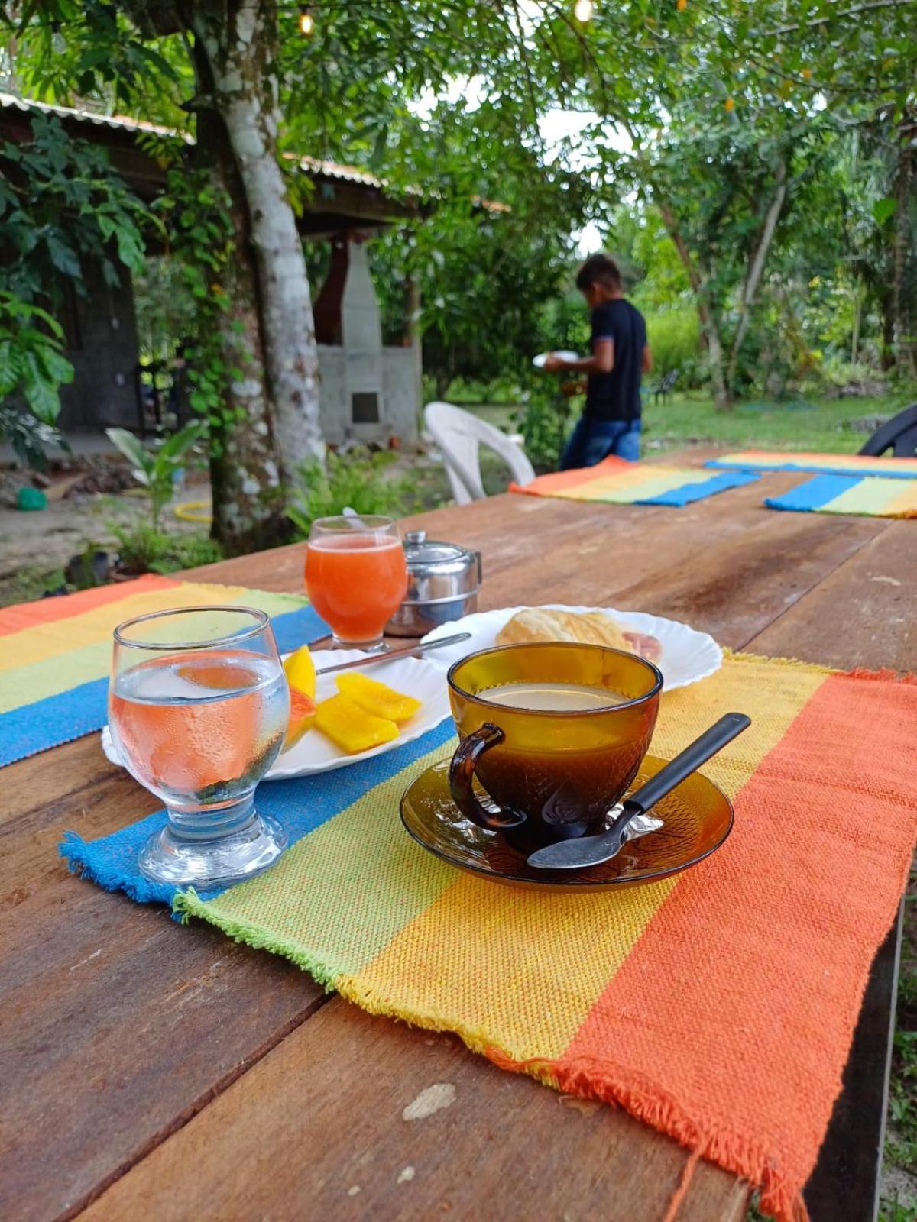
1. Which of the rainbow striped placemat @ 633,484 or the white ceramic plate @ 322,747 is the shorter distance from the camera? Tell me briefly.
It's the white ceramic plate.
2. What's the length of the vector from the metal spoon @ 641,800 to the glass of water @ 202,736 in centimeters? Tell me briefly.
Close to 18.3 centimeters.
3. is the glass of water @ 202,736 over 5.7 centimeters wide
yes
4. What's the z-distance of the glass of water @ 202,736 from the camera in centimeters? Tell me briefly.
Depth: 50.9 centimeters.
5. How long would the amber glass saucer be if I held it up to a ruler in centimeters? Tell me briefly.
I'd put the amber glass saucer at 13.2 centimeters.
